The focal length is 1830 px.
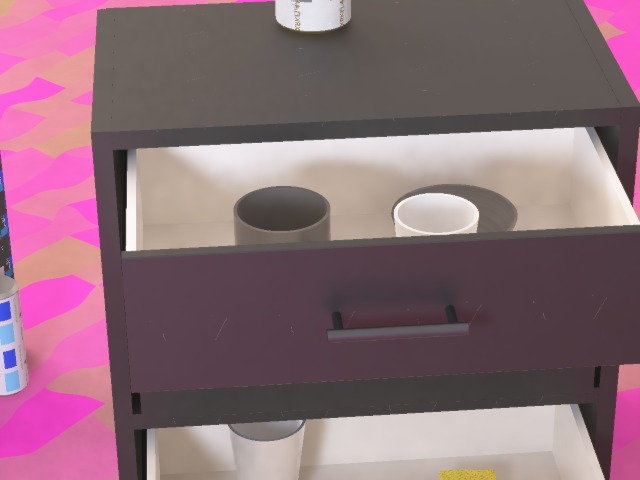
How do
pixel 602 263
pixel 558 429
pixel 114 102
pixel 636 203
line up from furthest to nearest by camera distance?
pixel 636 203
pixel 558 429
pixel 114 102
pixel 602 263

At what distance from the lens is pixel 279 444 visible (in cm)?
178.9

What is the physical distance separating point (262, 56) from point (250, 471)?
413 mm

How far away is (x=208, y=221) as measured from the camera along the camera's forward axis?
5.741 ft

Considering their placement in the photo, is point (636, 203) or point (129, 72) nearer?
point (129, 72)

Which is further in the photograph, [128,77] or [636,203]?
[636,203]

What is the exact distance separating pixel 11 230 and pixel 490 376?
0.876 meters

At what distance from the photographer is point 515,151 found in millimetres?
1741

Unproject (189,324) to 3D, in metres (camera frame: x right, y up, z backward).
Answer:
(-0.105, -0.068, -1.477)

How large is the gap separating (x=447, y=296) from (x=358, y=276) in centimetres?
7.6

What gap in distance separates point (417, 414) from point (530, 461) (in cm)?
13.2

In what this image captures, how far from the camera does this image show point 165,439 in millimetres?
1878

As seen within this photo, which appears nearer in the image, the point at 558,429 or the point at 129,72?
the point at 129,72

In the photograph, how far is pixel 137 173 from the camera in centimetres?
165.4

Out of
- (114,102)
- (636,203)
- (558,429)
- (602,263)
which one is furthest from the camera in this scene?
(636,203)

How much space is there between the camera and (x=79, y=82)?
109.72 inches

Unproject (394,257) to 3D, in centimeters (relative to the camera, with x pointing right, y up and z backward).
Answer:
(6.0, -1.4, -146.2)

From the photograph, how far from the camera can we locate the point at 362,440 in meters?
1.900

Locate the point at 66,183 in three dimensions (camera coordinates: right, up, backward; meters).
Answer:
(-0.347, 0.077, -2.504)

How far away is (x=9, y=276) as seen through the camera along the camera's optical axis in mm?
2096

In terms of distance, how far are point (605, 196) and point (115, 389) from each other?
0.492m

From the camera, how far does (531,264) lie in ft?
4.842

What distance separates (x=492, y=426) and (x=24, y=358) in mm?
538
